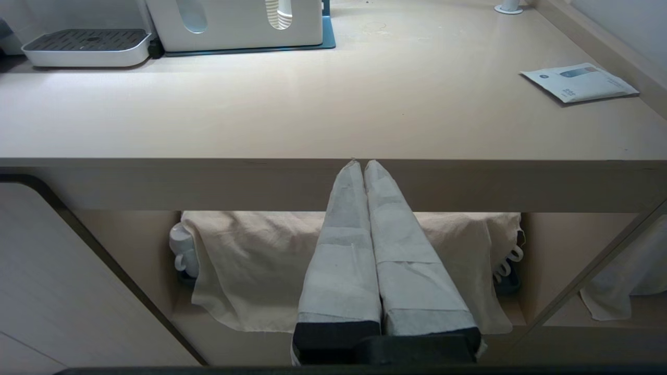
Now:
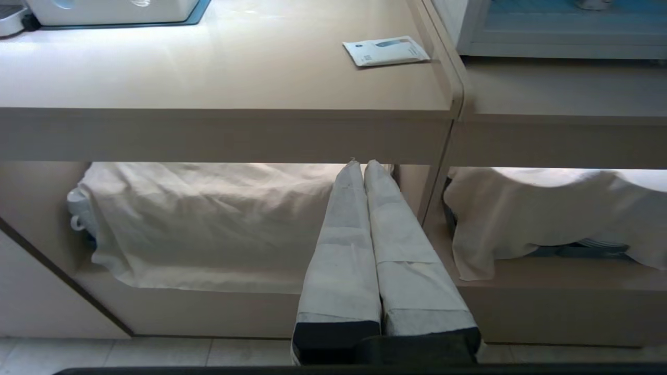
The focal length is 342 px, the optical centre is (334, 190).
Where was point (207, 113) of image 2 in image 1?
[422, 164]
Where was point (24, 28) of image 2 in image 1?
[149, 55]
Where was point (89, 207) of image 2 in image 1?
[193, 245]
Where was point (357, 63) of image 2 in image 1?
[562, 99]
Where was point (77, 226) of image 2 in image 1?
[180, 266]
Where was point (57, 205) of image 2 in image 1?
[159, 244]
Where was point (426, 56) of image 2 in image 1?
[633, 89]
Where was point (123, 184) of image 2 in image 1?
[229, 219]
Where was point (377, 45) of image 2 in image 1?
[562, 74]
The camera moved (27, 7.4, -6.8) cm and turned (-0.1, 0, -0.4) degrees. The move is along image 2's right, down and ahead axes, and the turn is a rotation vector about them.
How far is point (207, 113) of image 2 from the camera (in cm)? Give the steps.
Same point in image 1: (422, 164)
Lens distortion: small
Corrected for the turn = (422, 164) rotated by (0.1, 0, 0.4) degrees = (422, 164)
Shift in x = 422 - 207 = 215 px
Pixels from centre = 422 - 334 = 88 px
Depth = (focal length * move right - pixels from centre * move ahead) / shift = (342 * 27 - 88 * (-6.8)) / 215 = (9234 - (-598.4)) / 215 = 9832.4 / 215 = 45.7 cm
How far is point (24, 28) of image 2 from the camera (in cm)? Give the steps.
Same point in image 1: (149, 55)
Lens distortion: small
Corrected for the turn = (149, 55) rotated by (0.1, 0, 0.4) degrees = (150, 53)
Shift in x = 150 - 24 = 126 px
Pixels from centre = 150 - 334 = -184 px
Depth = (focal length * move right - pixels from centre * move ahead) / shift = (342 * 27 - (-184) * (-6.8)) / 126 = (9234 - 1251.2) / 126 = 7982.8 / 126 = 63.4 cm
